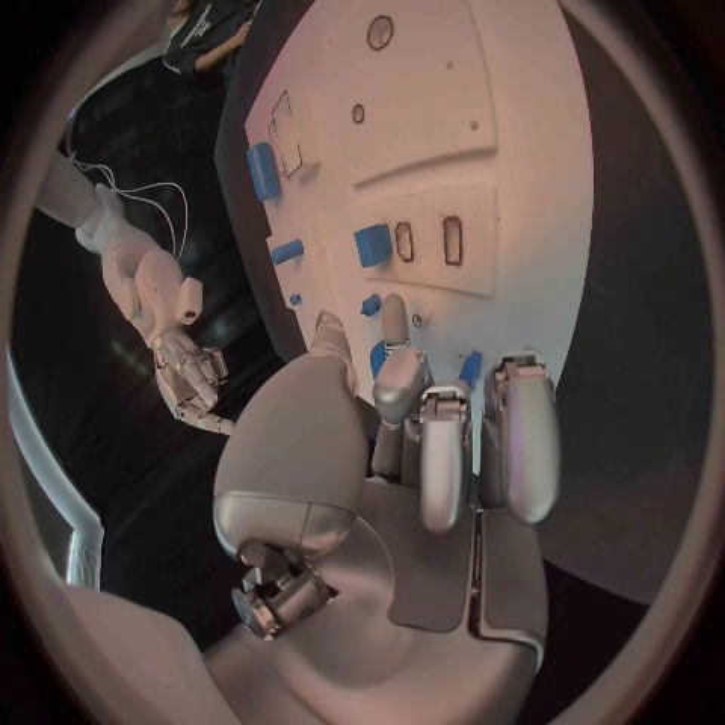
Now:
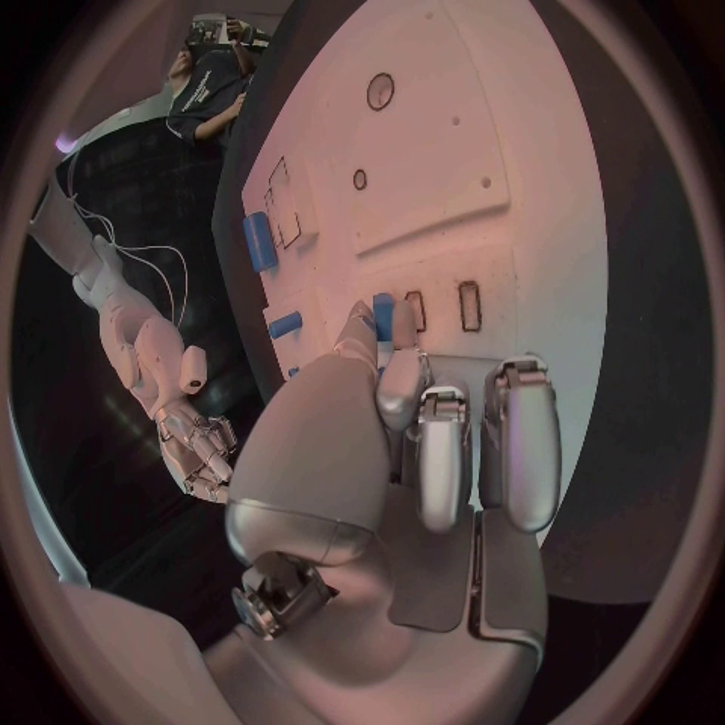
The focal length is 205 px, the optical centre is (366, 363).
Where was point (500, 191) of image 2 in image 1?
[487, 134]
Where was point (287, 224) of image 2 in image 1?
[290, 154]
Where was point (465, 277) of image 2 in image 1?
[450, 212]
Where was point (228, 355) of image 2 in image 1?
[232, 286]
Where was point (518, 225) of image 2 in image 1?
[505, 170]
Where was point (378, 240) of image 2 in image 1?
[373, 173]
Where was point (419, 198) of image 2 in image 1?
[411, 136]
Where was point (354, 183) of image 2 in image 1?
[353, 117]
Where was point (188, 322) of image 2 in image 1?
[191, 256]
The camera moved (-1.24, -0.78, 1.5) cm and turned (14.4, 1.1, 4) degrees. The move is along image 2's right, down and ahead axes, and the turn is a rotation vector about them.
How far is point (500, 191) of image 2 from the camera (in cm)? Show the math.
Same point in image 1: (487, 134)
Lens distortion: too large to triangulate
Estimated depth ≈ 7.4 cm
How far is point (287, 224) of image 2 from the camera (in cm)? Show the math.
Same point in image 1: (290, 154)
Lens distortion: too large to triangulate
Estimated depth ≈ 17.3 cm
